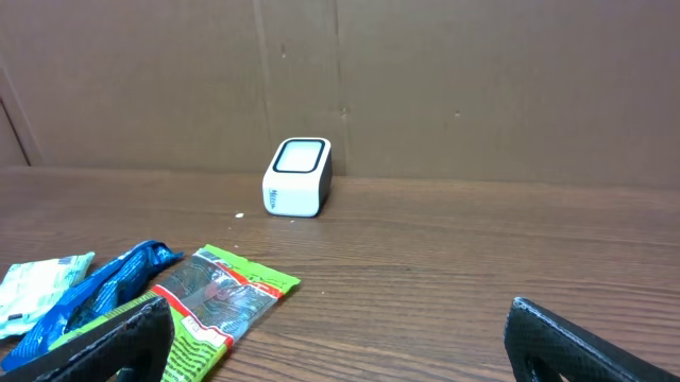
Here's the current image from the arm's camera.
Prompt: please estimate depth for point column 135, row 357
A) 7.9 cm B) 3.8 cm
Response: A)

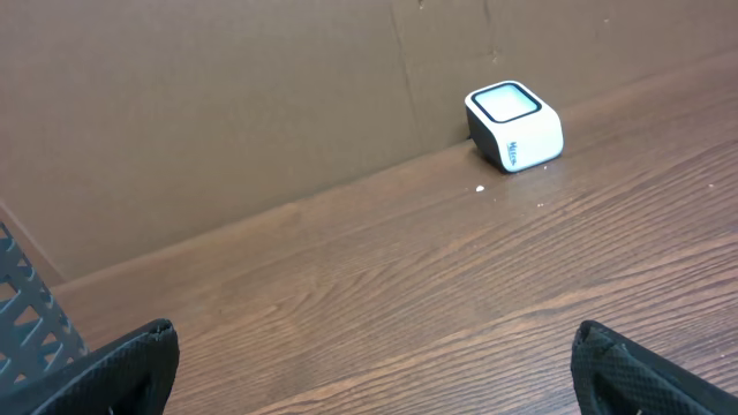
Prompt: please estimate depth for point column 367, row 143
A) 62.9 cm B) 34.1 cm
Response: A)

